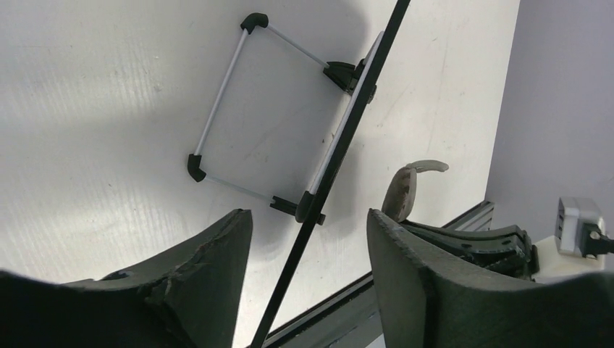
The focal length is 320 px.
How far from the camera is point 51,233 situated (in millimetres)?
222

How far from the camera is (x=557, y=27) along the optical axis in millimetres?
581

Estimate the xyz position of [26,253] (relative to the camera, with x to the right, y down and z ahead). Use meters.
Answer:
(-0.199, 0.053, 0.216)

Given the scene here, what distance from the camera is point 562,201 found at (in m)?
0.26

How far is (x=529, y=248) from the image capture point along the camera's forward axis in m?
0.27

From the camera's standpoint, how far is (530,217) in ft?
2.28

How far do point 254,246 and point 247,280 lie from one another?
41 millimetres

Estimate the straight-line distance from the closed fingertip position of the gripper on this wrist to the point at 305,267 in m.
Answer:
0.27

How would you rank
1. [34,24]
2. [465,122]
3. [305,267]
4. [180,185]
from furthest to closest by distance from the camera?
[465,122] → [305,267] → [180,185] → [34,24]

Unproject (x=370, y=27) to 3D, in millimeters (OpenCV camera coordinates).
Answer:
(67, -171, 359)

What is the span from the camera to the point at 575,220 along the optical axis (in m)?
0.24

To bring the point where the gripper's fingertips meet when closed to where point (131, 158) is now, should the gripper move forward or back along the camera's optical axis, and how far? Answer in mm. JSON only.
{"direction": "forward", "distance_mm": 92}

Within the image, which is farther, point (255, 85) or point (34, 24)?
point (255, 85)

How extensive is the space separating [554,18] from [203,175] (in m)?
0.69

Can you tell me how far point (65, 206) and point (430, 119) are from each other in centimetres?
46.1

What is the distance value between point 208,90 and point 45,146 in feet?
0.39

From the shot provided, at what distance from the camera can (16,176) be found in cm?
20.2

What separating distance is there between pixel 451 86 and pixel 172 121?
427 mm

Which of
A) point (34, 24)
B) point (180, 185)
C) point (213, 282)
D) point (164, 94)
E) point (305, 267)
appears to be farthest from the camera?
point (305, 267)

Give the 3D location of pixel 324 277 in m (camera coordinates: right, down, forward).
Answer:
(0.017, 0.137, 0.431)

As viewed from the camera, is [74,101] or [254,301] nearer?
[74,101]

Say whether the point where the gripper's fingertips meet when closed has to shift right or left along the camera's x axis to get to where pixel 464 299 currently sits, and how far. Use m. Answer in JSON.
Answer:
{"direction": "right", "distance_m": 0.028}

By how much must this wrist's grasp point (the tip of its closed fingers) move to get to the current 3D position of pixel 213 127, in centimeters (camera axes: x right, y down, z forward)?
(-8.4, -6.2, 12.7)

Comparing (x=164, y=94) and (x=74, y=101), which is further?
(x=164, y=94)

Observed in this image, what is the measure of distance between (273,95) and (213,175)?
9.5cm

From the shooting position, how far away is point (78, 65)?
20.7 centimetres

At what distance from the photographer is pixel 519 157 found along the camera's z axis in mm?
680
